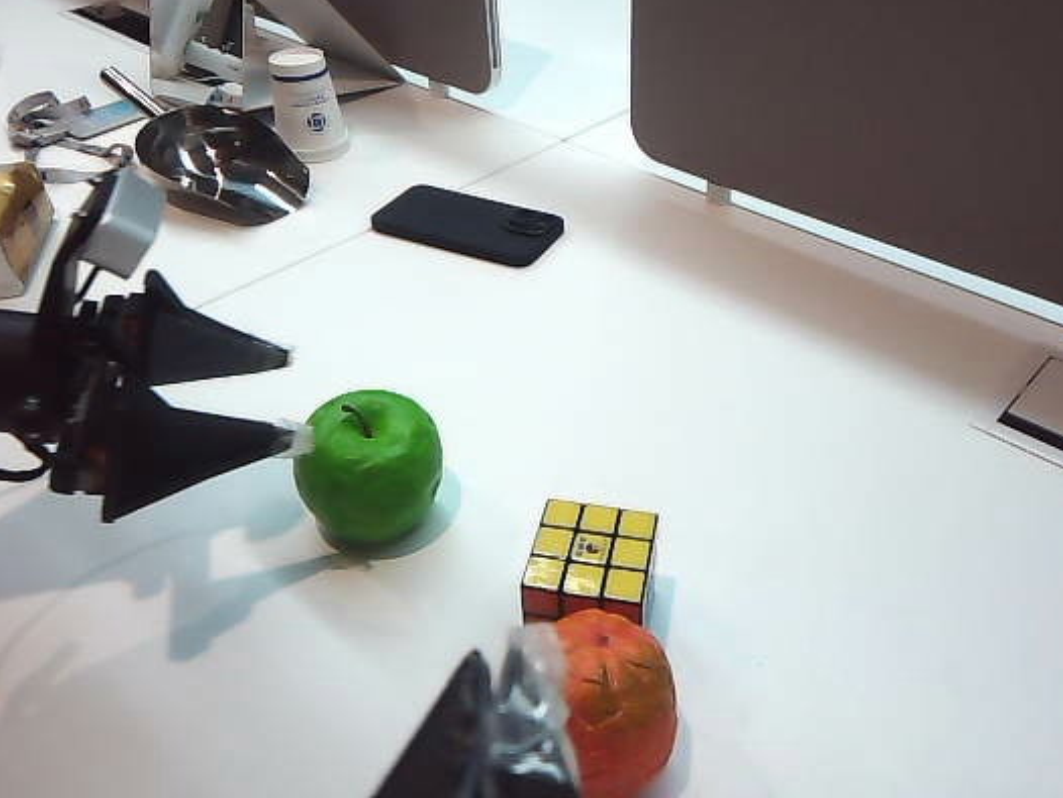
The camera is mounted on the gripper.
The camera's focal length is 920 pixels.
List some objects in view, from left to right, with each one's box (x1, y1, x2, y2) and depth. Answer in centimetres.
1. metal keychain: [6, 91, 133, 184], 100.7 cm
2. metal scoop: [103, 69, 309, 226], 85.9 cm
3. white paper cup: [269, 46, 350, 164], 92.3 cm
4. green apple: [295, 390, 443, 547], 48.1 cm
5. black smartphone: [372, 184, 564, 267], 79.1 cm
6. rubik's cube: [521, 499, 659, 624], 43.7 cm
7. orange fruit: [556, 610, 677, 798], 36.9 cm

